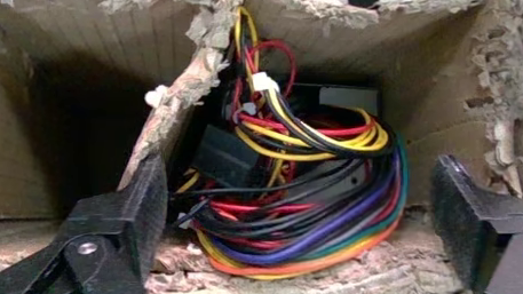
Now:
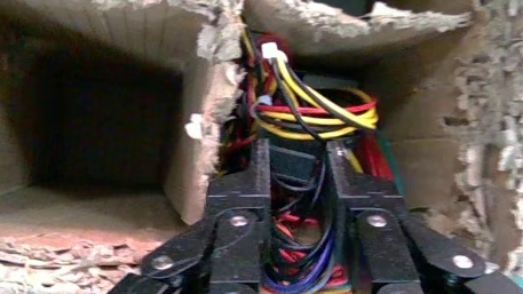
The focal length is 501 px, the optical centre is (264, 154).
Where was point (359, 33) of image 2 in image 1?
[369, 23]
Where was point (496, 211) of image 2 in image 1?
out of view
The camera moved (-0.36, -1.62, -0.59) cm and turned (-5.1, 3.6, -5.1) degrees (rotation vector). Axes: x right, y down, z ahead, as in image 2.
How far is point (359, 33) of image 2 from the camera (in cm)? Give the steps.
In image 1: (369, 23)
Lens distortion: small
With the camera's turn undone = (369, 23) rotated by (5.1, -3.6, 5.1) degrees = (352, -15)
Disparity in y = -15 - 33 = -48 px
Pixels from centre = -15 - 154 = -169 px
Depth = (focal length × move down - pixels from centre × move ahead) / disparity = (501 × (-1.62) - (-169) × (-0.59)) / (-48) = (-811.62 - 99.71) / (-48) = -911.33 / (-48) = 19.0 cm
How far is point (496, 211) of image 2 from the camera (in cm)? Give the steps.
In image 1: out of view, so can't triangulate
Estimated depth ≈ 17.3 cm
